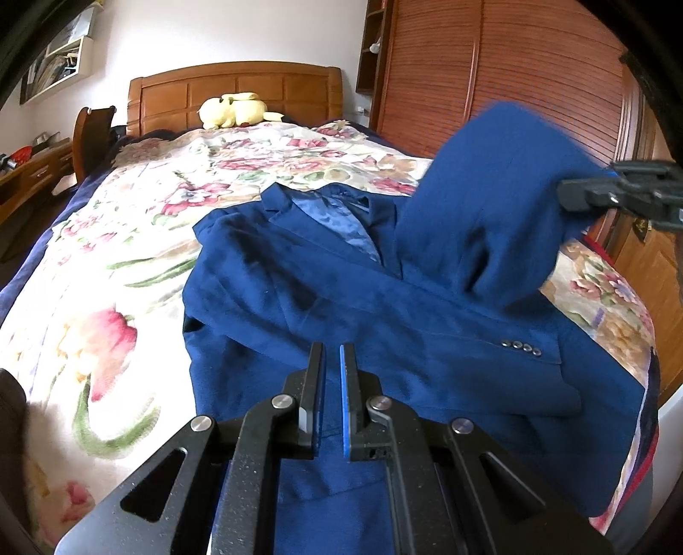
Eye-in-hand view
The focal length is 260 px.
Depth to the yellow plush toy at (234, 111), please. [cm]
103.0 cm
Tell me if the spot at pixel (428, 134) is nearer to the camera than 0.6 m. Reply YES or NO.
NO
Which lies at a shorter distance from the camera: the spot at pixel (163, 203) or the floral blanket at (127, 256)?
the floral blanket at (127, 256)
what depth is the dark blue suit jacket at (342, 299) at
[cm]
27.0 cm
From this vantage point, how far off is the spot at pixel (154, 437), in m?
0.137 m
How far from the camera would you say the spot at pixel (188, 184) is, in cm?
54.7 cm
